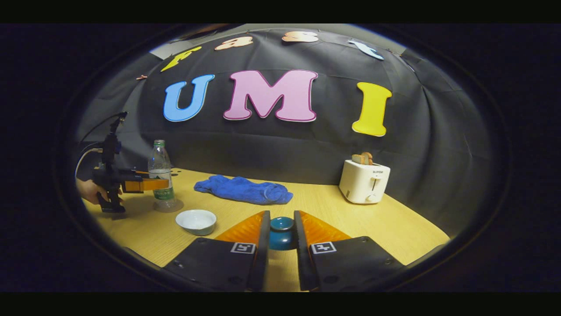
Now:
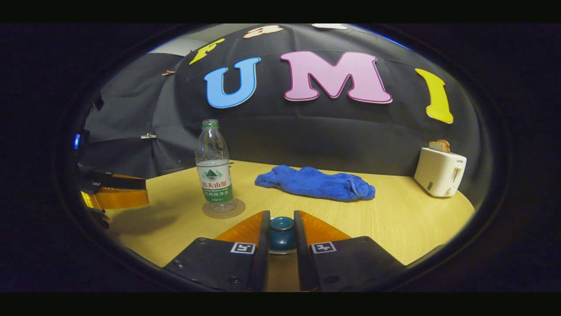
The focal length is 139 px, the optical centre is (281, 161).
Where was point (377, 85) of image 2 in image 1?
[305, 105]
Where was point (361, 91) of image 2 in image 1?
[288, 111]
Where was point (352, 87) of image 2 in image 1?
[280, 107]
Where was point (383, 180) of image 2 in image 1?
[306, 188]
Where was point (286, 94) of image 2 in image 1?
[225, 113]
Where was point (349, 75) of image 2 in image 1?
[281, 96]
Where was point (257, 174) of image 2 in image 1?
[196, 181]
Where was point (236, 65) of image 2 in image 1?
[194, 80]
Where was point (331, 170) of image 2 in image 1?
[259, 179]
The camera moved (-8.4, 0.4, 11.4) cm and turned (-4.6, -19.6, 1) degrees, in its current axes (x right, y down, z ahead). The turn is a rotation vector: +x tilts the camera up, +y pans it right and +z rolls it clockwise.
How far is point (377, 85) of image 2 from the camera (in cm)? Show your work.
Same point in image 1: (305, 105)
Lens distortion: too large to triangulate
Depth by eye ≈ 35.9 cm
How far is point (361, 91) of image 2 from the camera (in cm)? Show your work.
Same point in image 1: (288, 111)
Lens distortion: too large to triangulate
Depth by eye ≈ 39.6 cm
